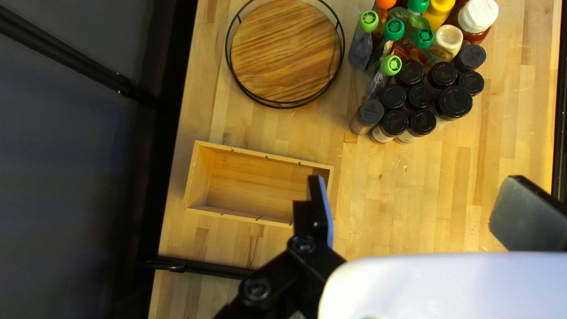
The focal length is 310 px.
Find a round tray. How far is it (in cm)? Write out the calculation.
Location: (284, 44)
Endpoints: (225, 54), (343, 54)
Size in the image = 343 − 225 = 118 px
Real size ≈ 24.9 cm
Depth = focal length × real size ÷ size in the image = 310 × 24.9 ÷ 118 = 65.4 cm
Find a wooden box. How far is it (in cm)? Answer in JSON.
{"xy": [247, 183], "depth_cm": 63.9}
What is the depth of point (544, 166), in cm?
61.0
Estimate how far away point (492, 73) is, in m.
0.633
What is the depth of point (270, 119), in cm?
65.6
